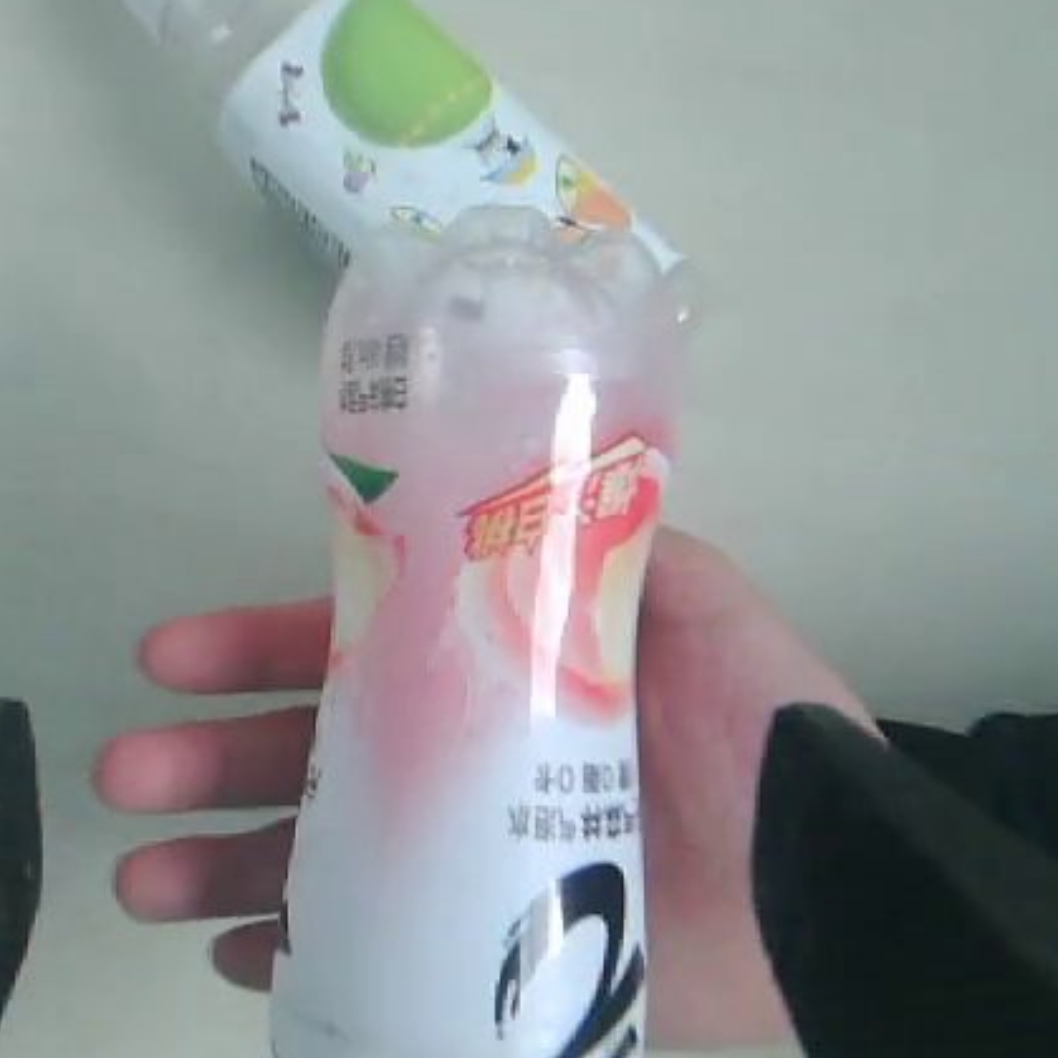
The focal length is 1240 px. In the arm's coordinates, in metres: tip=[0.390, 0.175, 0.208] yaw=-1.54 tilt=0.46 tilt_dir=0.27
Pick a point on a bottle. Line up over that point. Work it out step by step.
Bottle: at (357, 114)
Going straight down, the gripper lands at: (473, 633)
Error right in the image ≈ -0.030 m
Error up in the image ≈ 0.134 m
Image right, in the arm's axes = (cos(yaw), sin(yaw)) = (cos(-1.54), sin(-1.54)) = (0.031, -1.000)
Image up, in the arm's axes = (-sin(yaw), cos(yaw)) = (1.000, 0.031)
Move = error right × image right + error up × image up = -0.030 × (0.031, -1.000) + 0.134 × (1.000, 0.031) = (0.133, 0.034) m
New position = tip + move = (0.390, 0.175) + (0.133, 0.034) = (0.523, 0.209) m
Distance to move = √(0.133² + 0.034²) = 0.137 m
Already lined up (within 0.02 m)? 0.137 ≥ 0.02, so no
